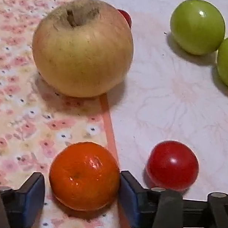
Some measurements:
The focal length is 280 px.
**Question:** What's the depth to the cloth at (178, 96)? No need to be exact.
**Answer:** about 0.22 m

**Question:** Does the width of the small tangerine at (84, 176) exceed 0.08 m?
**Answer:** no

